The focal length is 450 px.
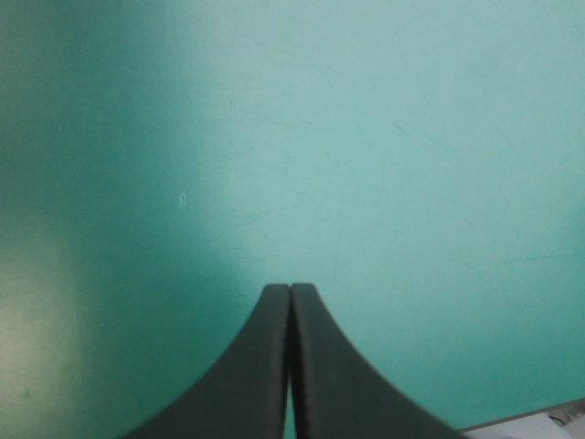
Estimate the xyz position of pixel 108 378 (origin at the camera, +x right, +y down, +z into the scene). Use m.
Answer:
(-0.101, 0.102, 0.256)

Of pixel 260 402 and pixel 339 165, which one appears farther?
pixel 339 165

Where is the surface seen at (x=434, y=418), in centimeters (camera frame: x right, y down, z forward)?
(2.0, 3.1, 6.3)

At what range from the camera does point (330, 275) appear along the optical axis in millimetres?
283

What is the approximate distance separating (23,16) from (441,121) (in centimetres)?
27.4

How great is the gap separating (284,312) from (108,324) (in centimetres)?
19.7

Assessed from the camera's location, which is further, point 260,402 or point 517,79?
point 517,79

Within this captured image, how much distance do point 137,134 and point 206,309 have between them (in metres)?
0.114

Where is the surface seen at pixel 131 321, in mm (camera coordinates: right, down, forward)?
(-91, 72, 262)

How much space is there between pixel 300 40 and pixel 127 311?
0.203 metres

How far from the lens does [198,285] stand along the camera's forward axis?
270 millimetres

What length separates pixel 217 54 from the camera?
0.953 feet

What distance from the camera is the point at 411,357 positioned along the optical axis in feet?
0.926

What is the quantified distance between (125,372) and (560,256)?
28.5 centimetres

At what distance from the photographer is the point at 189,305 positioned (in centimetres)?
26.8

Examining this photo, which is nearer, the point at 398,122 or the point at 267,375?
the point at 267,375

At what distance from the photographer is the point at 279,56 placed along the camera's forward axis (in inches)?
11.80

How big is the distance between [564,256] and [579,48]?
0.507 feet

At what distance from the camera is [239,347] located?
84 mm

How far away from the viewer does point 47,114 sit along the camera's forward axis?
0.272 metres

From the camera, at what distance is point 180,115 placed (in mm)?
284
